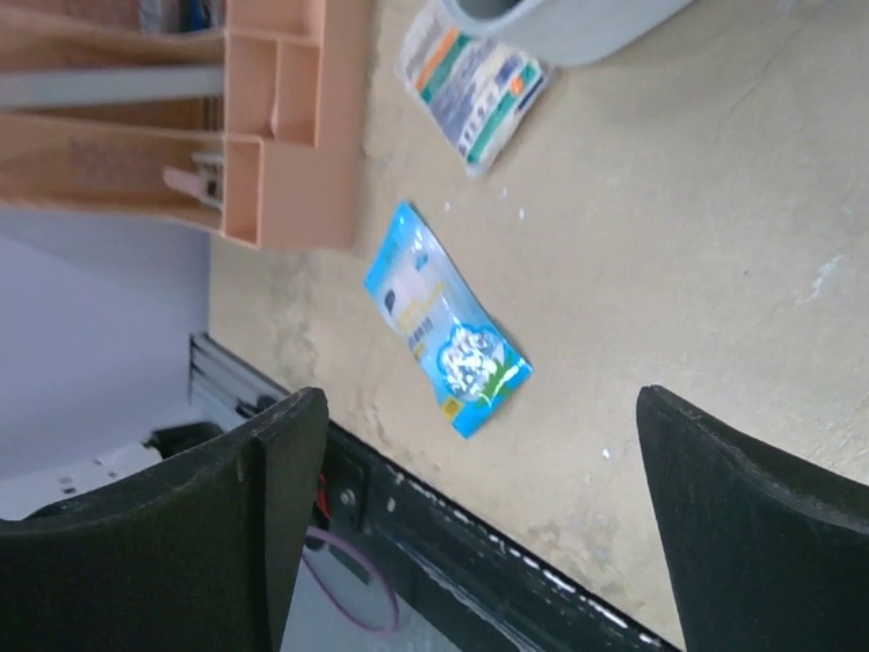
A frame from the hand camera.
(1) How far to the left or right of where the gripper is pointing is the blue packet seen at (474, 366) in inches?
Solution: left: 0.3 in
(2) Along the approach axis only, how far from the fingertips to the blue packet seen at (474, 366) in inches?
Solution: 6.5 in
